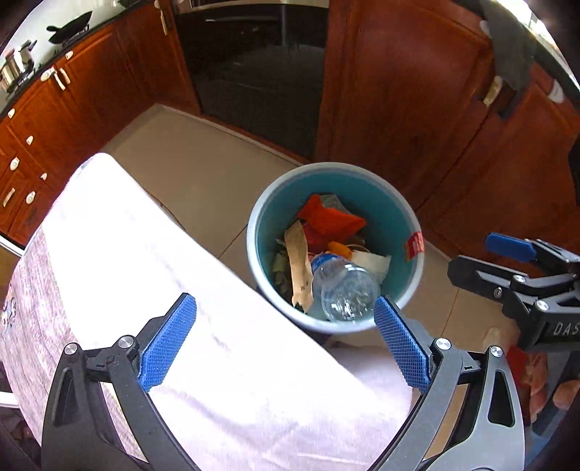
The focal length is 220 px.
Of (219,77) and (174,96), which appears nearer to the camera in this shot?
(219,77)

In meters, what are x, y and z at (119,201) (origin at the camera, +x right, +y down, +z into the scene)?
(-0.213, -0.044, 0.230)

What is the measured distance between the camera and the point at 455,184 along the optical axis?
425 mm

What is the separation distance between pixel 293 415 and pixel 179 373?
0.104 m

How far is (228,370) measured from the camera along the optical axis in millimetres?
155

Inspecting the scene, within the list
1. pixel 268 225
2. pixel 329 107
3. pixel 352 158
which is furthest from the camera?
pixel 352 158

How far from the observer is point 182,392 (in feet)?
0.472

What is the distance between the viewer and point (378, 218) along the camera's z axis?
1.172 feet

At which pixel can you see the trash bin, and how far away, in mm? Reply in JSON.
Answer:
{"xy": [410, 215], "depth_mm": 282}

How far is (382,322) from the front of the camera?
9.6 cm

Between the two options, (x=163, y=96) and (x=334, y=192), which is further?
(x=163, y=96)

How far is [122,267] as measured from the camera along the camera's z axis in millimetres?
193

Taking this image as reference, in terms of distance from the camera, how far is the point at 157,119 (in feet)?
3.373

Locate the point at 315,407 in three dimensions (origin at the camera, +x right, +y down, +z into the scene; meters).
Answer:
(0.025, 0.138, 0.140)

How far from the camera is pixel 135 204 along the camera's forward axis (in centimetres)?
22.7

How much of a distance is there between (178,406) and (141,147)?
47.40 inches

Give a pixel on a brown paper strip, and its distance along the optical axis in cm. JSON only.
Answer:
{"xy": [299, 268], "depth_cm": 31.9}

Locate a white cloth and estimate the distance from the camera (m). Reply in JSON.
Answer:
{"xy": [203, 290], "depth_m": 0.185}

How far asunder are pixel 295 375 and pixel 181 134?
44.98 inches

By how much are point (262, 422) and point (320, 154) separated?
2.299ft
